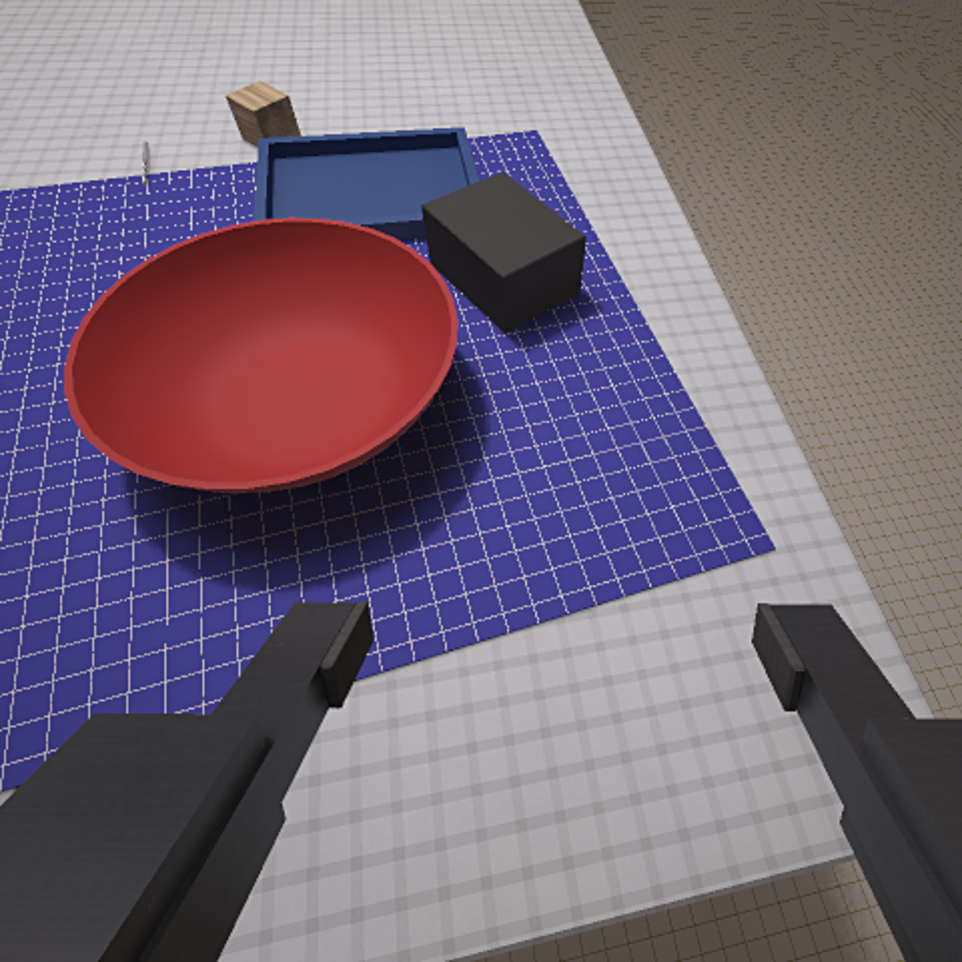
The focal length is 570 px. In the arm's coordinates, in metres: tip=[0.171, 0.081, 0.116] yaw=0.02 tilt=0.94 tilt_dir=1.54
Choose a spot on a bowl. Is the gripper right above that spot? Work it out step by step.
Bowl: at (261, 355)
Going straight down, the gripper lands at: (538, 725)
Error right in the image ~ -0.150 m
Error up in the image ~ 0.176 m
Image right, in the arm's axes = (cos(yaw), sin(yaw)) = (cos(0.02), sin(0.02)) = (1.000, 0.020)
Image up, in the arm's axes = (-sin(yaw), cos(yaw)) = (-0.020, 1.000)
Move = error right * image right + error up * image up = -0.150 * (1.000, 0.020) + 0.176 * (-0.020, 1.000) = (-0.154, 0.173) m
New position = tip + move = (0.171, 0.081) + (-0.154, 0.173) = (0.017, 0.254) m
Length of the move = sqrt((-0.154)**2 + 0.173**2) = 0.232 m
Lined up (within 0.02 m)? 0.232 >= 0.02, so no
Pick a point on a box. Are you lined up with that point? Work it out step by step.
Box: at (504, 249)
Going straight down, the gripper lands at: (538, 725)
Error right in the image ~ -0.025 m
Error up in the image ~ 0.227 m
Image right, in the arm's axes = (cos(yaw), sin(yaw)) = (cos(0.02), sin(0.02)) = (1.000, 0.020)
Image up, in the arm's axes = (-sin(yaw), cos(yaw)) = (-0.020, 1.000)
Move = error right * image right + error up * image up = -0.025 * (1.000, 0.020) + 0.227 * (-0.020, 1.000) = (-0.030, 0.227) m
New position = tip + move = (0.171, 0.081) + (-0.030, 0.227) = (0.141, 0.308) m
Length of the move = sqrt((-0.030)**2 + 0.227**2) = 0.229 m
Lined up (within 0.02 m)? 0.229 >= 0.02, so no
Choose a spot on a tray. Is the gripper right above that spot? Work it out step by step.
Tray: at (361, 177)
Going straight down, the gripper lands at: (538, 725)
Error right in the image ~ -0.129 m
Error up in the image ~ 0.342 m
Image right, in the arm's axes = (cos(yaw), sin(yaw)) = (cos(0.02), sin(0.02)) = (1.000, 0.020)
Image up, in the arm's axes = (-sin(yaw), cos(yaw)) = (-0.020, 1.000)
Move = error right * image right + error up * image up = -0.129 * (1.000, 0.020) + 0.342 * (-0.020, 1.000) = (-0.136, 0.339) m
New position = tip + move = (0.171, 0.081) + (-0.136, 0.339) = (0.035, 0.420) m
Length of the move = sqrt((-0.136)**2 + 0.339**2) = 0.365 m
Lined up (within 0.02 m)? 0.365 >= 0.02, so no
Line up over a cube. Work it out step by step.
Cube: at (263, 113)
Going straight down, the gripper lands at: (538, 725)
Error right in the image ~ -0.196 m
Error up in the image ~ 0.374 m
Image right, in the arm's axes = (cos(yaw), sin(yaw)) = (cos(0.02), sin(0.02)) = (1.000, 0.020)
Image up, in the arm's axes = (-sin(yaw), cos(yaw)) = (-0.020, 1.000)
Move = error right * image right + error up * image up = -0.196 * (1.000, 0.020) + 0.374 * (-0.020, 1.000) = (-0.203, 0.370) m
New position = tip + move = (0.171, 0.081) + (-0.203, 0.370) = (-0.032, 0.451) m
Length of the move = sqrt((-0.203)**2 + 0.370**2) = 0.422 m
Lined up before the move (within 0.02 m)? 0.422 >= 0.02, so no
